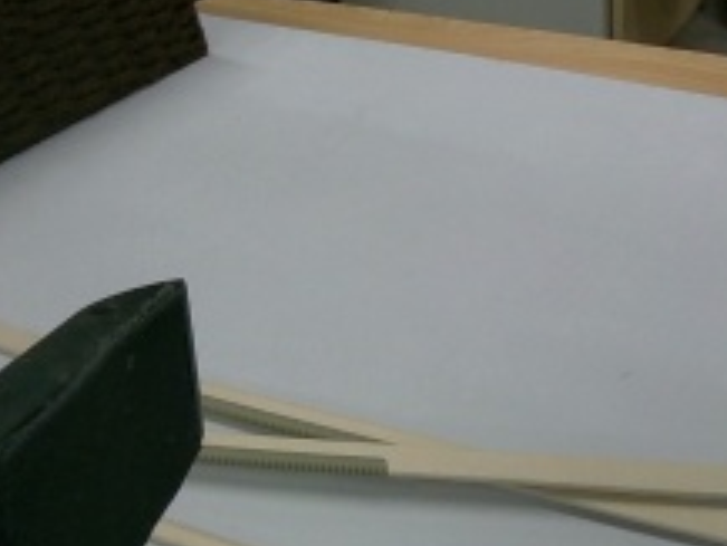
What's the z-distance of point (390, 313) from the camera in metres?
About 0.320 meters

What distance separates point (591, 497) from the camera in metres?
About 0.230 meters

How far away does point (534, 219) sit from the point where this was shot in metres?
About 0.348 meters

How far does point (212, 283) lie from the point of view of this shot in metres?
About 0.363 meters

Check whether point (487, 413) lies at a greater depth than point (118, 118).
No

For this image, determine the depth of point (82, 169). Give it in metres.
About 0.480 meters

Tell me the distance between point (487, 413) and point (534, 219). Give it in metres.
About 0.119 meters

